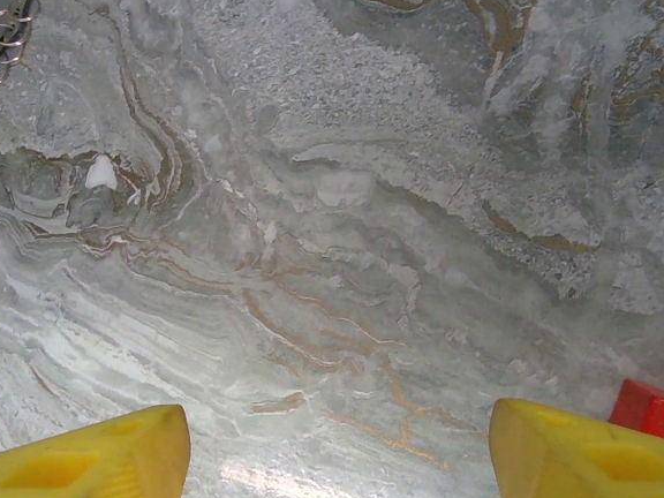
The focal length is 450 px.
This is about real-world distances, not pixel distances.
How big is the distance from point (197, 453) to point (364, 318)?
97mm

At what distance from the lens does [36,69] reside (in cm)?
25.7

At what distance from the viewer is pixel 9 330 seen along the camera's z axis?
0.244 m

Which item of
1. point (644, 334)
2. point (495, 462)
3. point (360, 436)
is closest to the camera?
point (495, 462)

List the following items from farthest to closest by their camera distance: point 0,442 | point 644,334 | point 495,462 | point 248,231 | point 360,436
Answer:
point 0,442 > point 248,231 > point 360,436 > point 644,334 > point 495,462

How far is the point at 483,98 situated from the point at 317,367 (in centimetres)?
12.1

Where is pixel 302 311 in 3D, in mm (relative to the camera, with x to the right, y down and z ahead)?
(-12, 26, 185)

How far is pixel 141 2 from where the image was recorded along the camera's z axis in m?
0.233

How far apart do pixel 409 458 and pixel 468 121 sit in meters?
0.127

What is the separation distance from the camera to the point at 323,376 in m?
0.179

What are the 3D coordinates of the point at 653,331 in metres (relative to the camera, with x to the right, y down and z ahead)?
(0.102, 0.026, 0.141)

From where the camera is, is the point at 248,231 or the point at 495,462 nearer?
the point at 495,462

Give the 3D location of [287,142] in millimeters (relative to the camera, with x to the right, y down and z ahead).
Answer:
(-19, -46, 195)

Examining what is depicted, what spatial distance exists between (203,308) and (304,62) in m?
0.117

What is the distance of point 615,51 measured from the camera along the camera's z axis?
153 mm

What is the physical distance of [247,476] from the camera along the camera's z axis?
0.186 metres

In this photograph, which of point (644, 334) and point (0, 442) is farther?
point (0, 442)

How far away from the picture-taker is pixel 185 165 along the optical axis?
0.213 m

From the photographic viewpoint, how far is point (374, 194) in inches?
7.03

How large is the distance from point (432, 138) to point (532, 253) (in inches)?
2.20

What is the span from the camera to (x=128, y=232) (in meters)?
0.221

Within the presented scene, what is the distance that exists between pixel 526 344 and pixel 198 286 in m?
0.137
